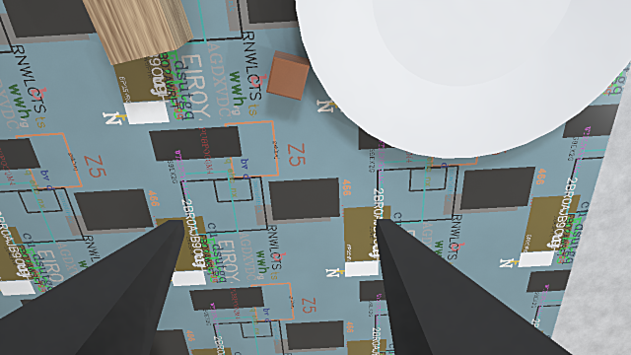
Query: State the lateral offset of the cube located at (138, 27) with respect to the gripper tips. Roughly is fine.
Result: Left: 9 cm.
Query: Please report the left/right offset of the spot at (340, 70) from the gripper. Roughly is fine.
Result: Right: 3 cm.
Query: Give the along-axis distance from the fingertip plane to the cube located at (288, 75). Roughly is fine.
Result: About 17 cm.
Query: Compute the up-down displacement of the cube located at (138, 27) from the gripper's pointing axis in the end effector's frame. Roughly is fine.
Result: Up: 4 cm.
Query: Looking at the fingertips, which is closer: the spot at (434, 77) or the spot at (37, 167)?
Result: The spot at (434, 77).
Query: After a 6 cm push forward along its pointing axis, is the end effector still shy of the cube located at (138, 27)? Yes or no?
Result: Yes.
